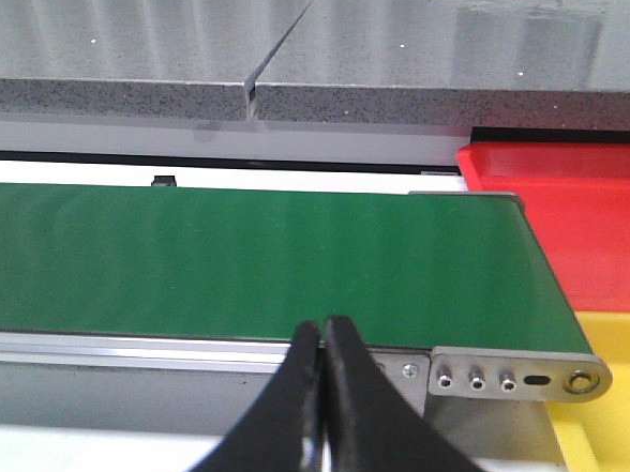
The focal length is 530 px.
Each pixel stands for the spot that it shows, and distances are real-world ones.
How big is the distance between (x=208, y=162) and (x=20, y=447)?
1.138 ft

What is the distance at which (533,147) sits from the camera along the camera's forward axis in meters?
0.520

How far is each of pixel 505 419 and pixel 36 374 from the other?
0.243 meters

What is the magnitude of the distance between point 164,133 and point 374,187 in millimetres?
230

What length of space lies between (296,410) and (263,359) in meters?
0.182

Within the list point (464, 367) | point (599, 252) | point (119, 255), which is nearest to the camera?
point (464, 367)

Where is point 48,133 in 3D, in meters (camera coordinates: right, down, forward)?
(-0.289, -0.112, 0.576)

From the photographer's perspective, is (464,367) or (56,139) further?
(56,139)

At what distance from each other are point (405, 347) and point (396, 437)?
18.1 cm

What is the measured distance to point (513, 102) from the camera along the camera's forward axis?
48.8 cm

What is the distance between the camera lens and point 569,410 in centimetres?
26.1

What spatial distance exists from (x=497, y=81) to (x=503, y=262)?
266 mm

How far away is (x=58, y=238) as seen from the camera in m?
0.330

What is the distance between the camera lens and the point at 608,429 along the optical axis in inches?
11.40

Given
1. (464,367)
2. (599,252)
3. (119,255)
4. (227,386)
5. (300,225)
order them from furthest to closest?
(599,252)
(300,225)
(119,255)
(227,386)
(464,367)

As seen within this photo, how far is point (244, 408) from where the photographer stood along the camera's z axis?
27.9cm

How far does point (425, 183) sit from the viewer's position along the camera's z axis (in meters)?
0.532

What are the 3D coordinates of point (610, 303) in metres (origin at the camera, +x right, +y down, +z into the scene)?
(0.184, 0.042, 0.332)

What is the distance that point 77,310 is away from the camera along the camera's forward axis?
0.896 feet

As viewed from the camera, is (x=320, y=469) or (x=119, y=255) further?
(x=119, y=255)

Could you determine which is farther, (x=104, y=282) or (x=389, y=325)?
(x=104, y=282)

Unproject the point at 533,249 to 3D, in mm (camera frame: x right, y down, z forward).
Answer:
(129, 8, 314)

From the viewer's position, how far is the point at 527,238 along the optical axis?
0.325 m
